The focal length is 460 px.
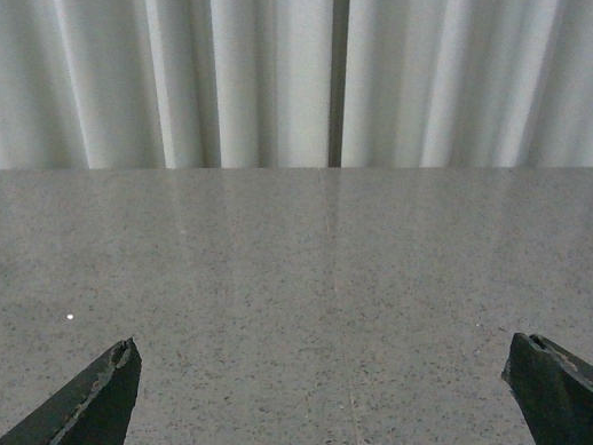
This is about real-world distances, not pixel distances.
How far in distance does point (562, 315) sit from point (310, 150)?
1.347 feet

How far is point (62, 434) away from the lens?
0.218 ft

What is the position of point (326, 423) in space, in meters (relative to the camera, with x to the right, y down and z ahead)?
(0.019, 0.125, 0.276)

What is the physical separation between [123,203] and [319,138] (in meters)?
0.30

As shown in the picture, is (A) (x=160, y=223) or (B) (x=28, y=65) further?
(B) (x=28, y=65)

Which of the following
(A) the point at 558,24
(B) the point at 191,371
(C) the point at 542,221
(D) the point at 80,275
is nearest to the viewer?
(B) the point at 191,371

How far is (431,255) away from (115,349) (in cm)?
41.0

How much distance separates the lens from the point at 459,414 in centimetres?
28.6

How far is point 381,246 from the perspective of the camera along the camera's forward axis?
47.5 centimetres

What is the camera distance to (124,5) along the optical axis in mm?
621

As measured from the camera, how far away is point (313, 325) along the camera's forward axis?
360 mm

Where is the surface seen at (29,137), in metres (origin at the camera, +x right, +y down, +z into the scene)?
(-0.411, -0.131, 0.684)

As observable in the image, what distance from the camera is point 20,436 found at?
65mm

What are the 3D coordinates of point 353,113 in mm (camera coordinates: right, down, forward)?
(80, -154, 664)

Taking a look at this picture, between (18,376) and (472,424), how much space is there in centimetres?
30.3

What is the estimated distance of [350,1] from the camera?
59.6cm

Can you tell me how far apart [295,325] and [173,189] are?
1.029ft

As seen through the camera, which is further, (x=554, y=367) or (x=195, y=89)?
(x=195, y=89)

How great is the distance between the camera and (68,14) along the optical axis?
0.59 meters

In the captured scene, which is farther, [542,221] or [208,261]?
[542,221]

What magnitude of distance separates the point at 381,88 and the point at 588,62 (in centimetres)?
28.0

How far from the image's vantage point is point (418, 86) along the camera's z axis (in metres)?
0.66

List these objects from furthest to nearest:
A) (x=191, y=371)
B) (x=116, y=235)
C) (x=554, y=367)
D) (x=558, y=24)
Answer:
(x=558, y=24) → (x=116, y=235) → (x=191, y=371) → (x=554, y=367)
